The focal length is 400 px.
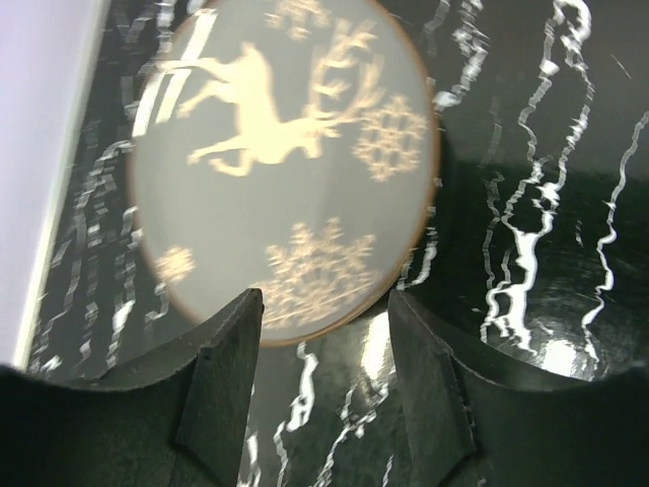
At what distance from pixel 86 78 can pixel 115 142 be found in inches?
3.22

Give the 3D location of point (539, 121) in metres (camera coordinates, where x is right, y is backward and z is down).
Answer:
(0.117, -0.217, -0.070)

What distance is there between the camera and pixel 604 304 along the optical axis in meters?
0.20

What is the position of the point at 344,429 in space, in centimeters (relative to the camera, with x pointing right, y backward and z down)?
(1.0, -24.9, 11.5)

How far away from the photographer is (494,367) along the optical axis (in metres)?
0.08

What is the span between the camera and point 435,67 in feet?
0.79

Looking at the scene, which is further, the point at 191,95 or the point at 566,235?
the point at 191,95

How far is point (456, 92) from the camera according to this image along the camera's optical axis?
0.24 meters

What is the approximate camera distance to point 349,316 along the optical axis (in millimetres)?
211

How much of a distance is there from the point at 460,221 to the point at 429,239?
0.02 metres

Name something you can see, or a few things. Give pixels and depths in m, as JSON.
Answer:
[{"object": "gold deer", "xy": [262, 130], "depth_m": 0.247}]

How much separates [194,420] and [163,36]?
1.167 feet

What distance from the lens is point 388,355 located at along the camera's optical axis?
0.24m

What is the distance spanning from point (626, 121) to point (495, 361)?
7.50 inches

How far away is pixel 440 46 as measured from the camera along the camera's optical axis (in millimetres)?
241

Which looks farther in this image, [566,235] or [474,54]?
[474,54]

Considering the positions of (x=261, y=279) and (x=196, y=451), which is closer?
(x=196, y=451)

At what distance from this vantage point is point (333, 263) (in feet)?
0.72
